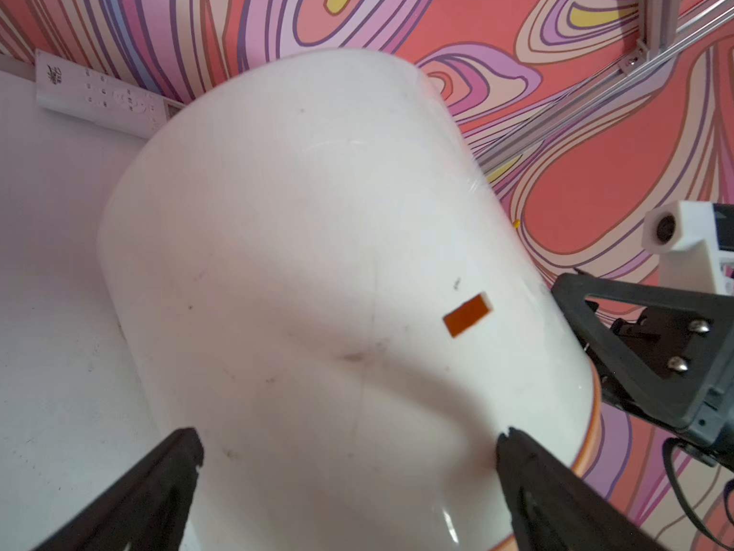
Along the viewing direction, how far away is the surface at (221, 38)?
=> 31.3 cm.
Along the viewing direction, how far away is the surface at (395, 139)?
=> 11.8 cm.
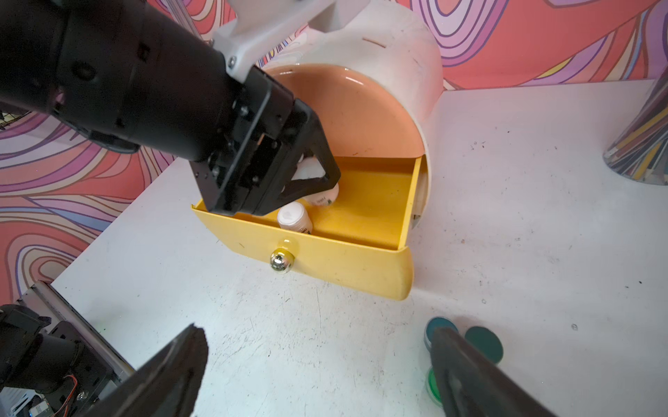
Along the viewing direction, how far away is the pulled-out yellow drawer @ (343, 259)?
=> 19.0 cm.
Along the viewing direction, how far away is the surface at (273, 281)?
=> 37.2 cm.
